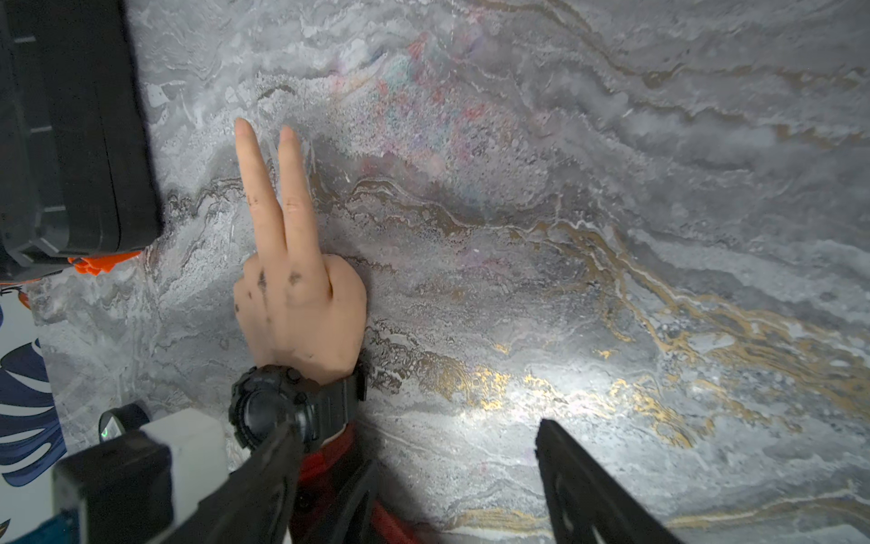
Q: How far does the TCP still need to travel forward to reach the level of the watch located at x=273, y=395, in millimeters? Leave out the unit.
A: 64
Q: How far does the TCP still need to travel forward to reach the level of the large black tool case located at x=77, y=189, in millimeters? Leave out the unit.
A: 189
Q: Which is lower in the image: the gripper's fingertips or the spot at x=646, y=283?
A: the gripper's fingertips
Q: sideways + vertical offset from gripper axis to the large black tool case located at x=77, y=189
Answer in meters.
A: left: 0.29 / up: 0.03
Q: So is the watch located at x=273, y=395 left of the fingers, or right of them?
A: left
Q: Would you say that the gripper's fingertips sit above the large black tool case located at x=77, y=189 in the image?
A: no
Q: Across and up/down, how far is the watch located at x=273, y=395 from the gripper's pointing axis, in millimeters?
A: left: 87 / down: 54
